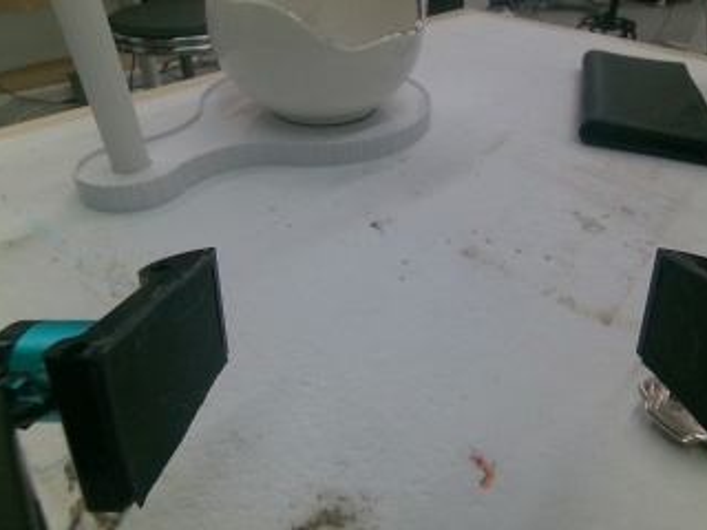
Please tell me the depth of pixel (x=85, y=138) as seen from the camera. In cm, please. Approx. 33.3 cm.
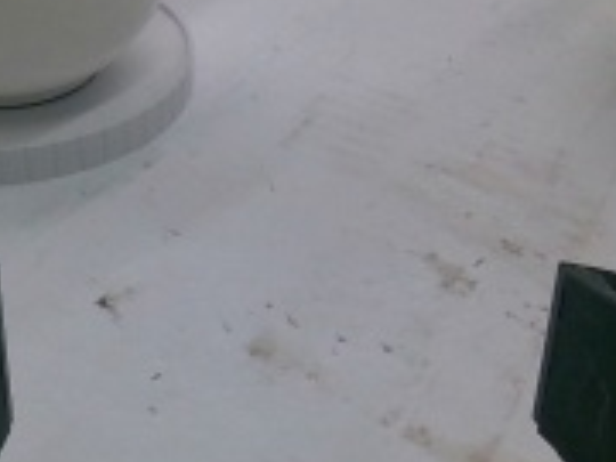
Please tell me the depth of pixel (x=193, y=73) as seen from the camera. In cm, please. Approx. 33.4 cm.
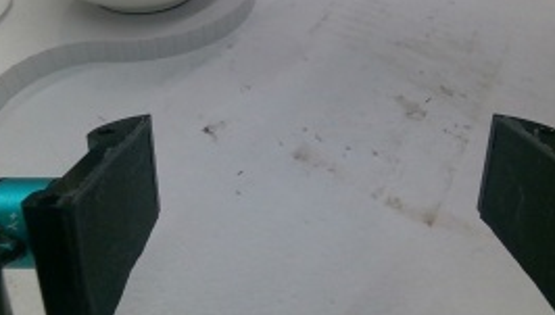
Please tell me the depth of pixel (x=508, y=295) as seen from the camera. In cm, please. Approx. 18.9 cm.
